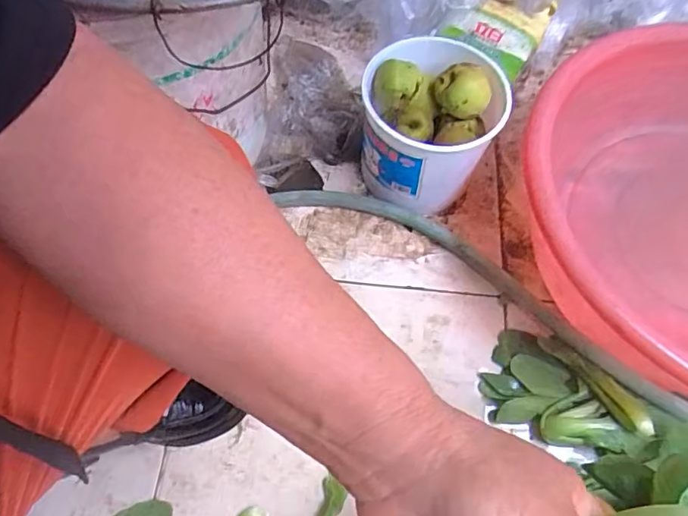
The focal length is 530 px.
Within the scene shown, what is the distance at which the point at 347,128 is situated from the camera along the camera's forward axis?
32.48 inches

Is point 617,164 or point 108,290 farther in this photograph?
point 617,164

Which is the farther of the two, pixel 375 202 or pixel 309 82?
pixel 309 82

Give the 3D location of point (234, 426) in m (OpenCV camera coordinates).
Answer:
(-0.129, 0.197, 0.620)

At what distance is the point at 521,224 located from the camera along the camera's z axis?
766 mm

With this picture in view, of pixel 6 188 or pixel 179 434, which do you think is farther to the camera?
pixel 179 434

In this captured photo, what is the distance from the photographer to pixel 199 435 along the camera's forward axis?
609mm

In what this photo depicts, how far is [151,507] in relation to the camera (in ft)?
1.900

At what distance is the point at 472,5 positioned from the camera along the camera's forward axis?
82.8cm

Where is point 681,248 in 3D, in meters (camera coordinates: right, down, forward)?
(0.433, -0.012, 0.680)

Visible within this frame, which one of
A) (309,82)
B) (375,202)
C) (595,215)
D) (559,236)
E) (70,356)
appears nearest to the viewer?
(70,356)

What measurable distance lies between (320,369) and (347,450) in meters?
0.035

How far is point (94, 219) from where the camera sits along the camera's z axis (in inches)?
7.65

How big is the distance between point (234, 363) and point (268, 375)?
0.55 inches

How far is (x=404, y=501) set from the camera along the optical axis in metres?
0.200

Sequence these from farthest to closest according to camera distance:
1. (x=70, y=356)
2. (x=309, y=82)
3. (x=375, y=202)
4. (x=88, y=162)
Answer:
(x=309, y=82)
(x=375, y=202)
(x=70, y=356)
(x=88, y=162)

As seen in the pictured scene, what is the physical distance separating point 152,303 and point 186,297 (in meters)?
0.015

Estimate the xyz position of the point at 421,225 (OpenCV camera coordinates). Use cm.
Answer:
(11.1, -4.6, 76.3)

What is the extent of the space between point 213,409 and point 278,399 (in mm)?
422

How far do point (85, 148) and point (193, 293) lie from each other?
0.207 feet

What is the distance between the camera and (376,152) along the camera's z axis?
696 mm

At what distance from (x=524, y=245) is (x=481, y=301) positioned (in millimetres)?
114

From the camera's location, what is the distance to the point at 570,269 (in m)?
0.575
